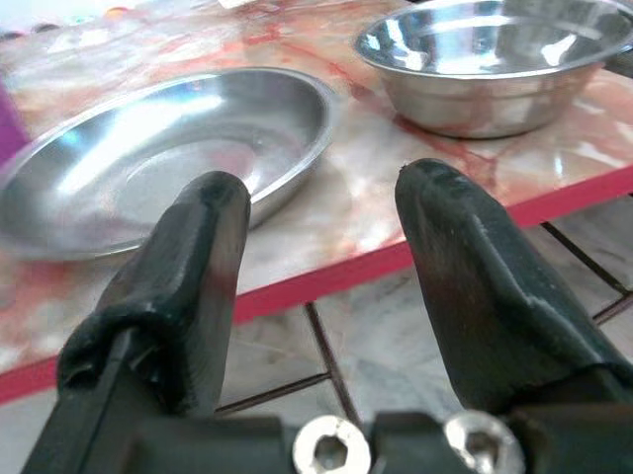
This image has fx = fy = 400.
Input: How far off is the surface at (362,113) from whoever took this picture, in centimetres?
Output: Around 27.9 centimetres.
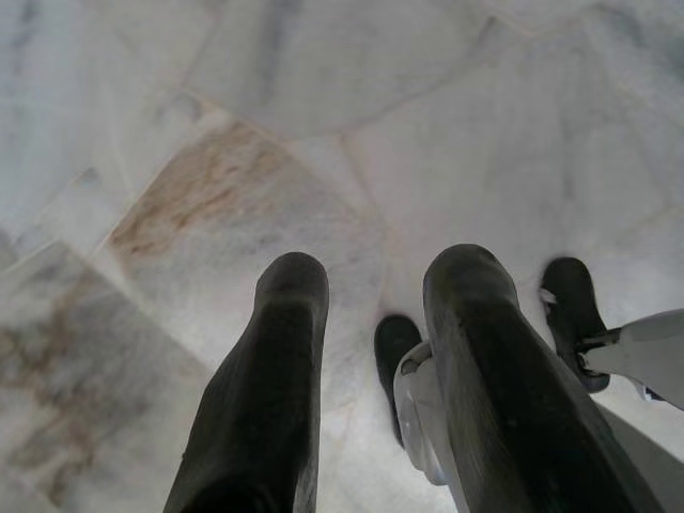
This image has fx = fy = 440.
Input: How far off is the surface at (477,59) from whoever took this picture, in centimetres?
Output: Around 59.8 centimetres.
